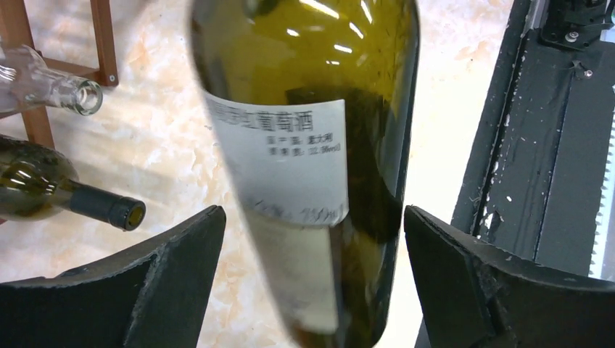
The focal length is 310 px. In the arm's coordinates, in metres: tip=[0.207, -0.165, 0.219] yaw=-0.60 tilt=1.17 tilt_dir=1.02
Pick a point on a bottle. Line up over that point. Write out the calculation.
Bottle: pixel (306, 61)
Where the gripper would land: (312, 214)
Offset right in the image ≈ 0.007 m
Offset up in the image ≈ 0.025 m
Image right, in the arm's axes = (cos(yaw), sin(yaw)) = (cos(-0.60), sin(-0.60)) = (0.825, -0.565)
Image up, in the arm's axes = (-sin(yaw), cos(yaw)) = (0.565, 0.825)
Move = offset right · image right + offset up · image up = 0.007 · (0.825, -0.565) + 0.025 · (0.565, 0.825) = (0.020, 0.017) m
New position = tip + move = (0.207, -0.165) + (0.020, 0.017) = (0.227, -0.148) m
Distance to move = √(0.020² + 0.017²) = 0.026 m
Lined up before the move (within 0.02 m)? 0.026 ≥ 0.02, so no
